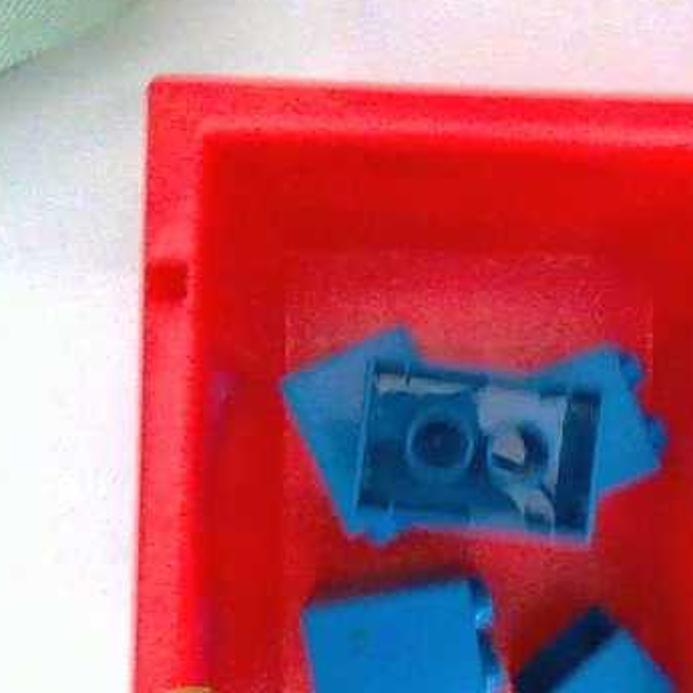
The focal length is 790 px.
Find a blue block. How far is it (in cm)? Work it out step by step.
Position in the image: (404, 665)
Edges: (312, 678), (492, 647)
Size in pixels = sqrt((492 - 312)**2 + (678 - 647)**2) = 183 px
True size ~ 4.1 cm
Distance from the camera = focal length * true size / size in pixels = 790 * 4.1 / 183 = 17.7 cm
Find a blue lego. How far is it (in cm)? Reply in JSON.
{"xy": [591, 687], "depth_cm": 17.6}
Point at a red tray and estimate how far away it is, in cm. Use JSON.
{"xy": [292, 266], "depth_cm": 20.3}
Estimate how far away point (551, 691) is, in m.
0.179
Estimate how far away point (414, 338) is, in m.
0.206
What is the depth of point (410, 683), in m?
0.175
